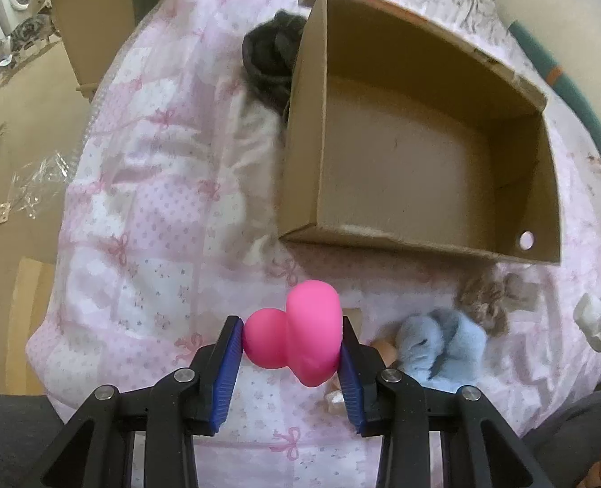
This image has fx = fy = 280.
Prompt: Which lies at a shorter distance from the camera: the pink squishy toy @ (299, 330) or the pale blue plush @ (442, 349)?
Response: The pink squishy toy.

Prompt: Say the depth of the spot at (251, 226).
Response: About 8.0 inches.

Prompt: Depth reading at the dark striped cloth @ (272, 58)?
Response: About 9.5 inches.

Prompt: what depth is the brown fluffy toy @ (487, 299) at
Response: About 8.5 inches.

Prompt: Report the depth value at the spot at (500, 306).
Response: About 8.5 inches.

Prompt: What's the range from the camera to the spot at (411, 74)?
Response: About 8.8 inches.

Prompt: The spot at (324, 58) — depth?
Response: About 5.1 inches.

